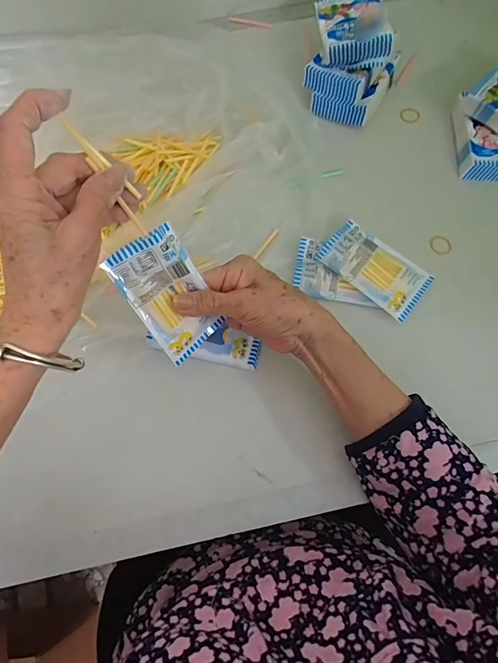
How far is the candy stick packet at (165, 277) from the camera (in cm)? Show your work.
Endpoints: (131, 240), (206, 340)
True span: about 9.9 cm
Apparent span = sqrt((206 - 131)^2 + (340 - 240)^2) = 125 px
Focal length: about 420 px
Depth = focal length * true span / apparent span = 420 * 9.9 / 125 = 33.3 cm
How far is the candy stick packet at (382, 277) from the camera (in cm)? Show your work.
Endpoints: (331, 237), (419, 301)
True span: about 10.9 cm
Apparent span = sqrt((419 - 331)^2 + (301 - 237)^2) = 109 px
Depth = focal length * true span / apparent span = 420 * 10.9 / 109 = 42.0 cm
